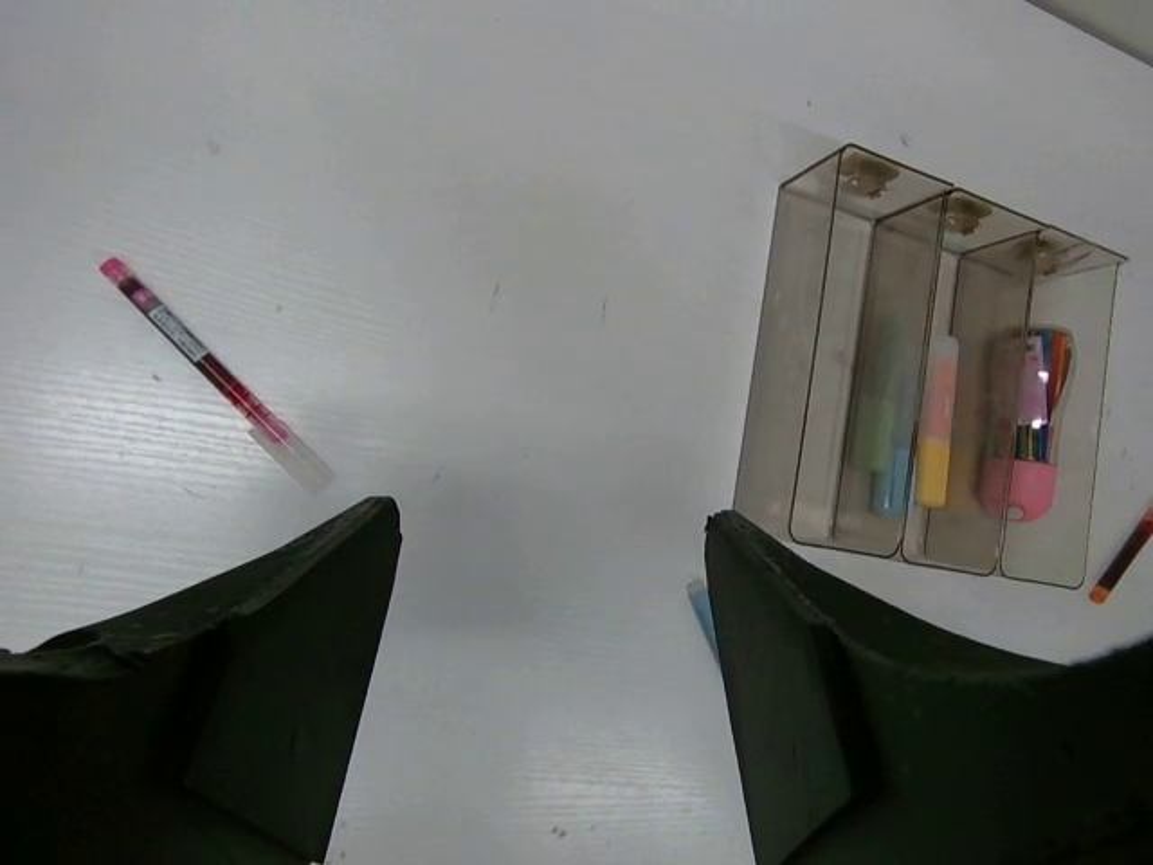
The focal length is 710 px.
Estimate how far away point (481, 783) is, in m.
0.381
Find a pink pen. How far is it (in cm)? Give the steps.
Pixel: (271, 431)
Endpoints: (103, 264), (325, 485)
Apparent size = √((325 - 103)² + (485 - 264)²) = 313 px
Actual size ≈ 14.2 cm
Depth = focal length · actual size / apparent size = 710 · 14.2 / 313 = 32.2 cm
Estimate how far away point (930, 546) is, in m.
0.491
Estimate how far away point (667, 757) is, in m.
0.419
